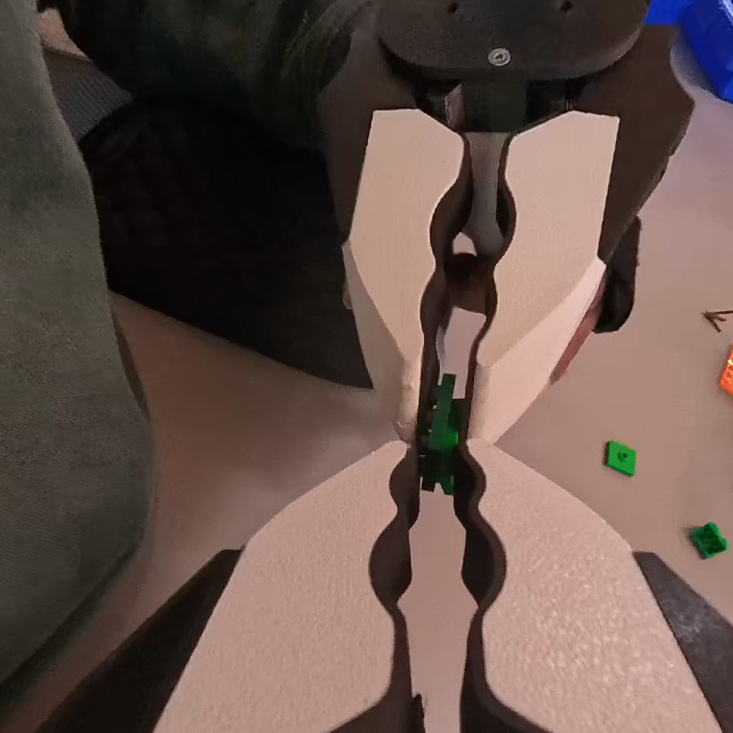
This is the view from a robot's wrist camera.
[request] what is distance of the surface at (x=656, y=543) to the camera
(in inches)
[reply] I'd estimate 11.0in.
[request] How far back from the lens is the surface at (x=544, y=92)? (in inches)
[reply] 6.9in or so.
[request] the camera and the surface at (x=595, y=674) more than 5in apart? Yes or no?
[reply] no
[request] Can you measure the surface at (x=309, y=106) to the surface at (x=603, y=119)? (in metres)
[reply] Best guess: 0.174m.
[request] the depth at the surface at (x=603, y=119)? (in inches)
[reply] Depth: 6.4in.
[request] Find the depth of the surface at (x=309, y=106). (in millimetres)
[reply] That's 309mm.
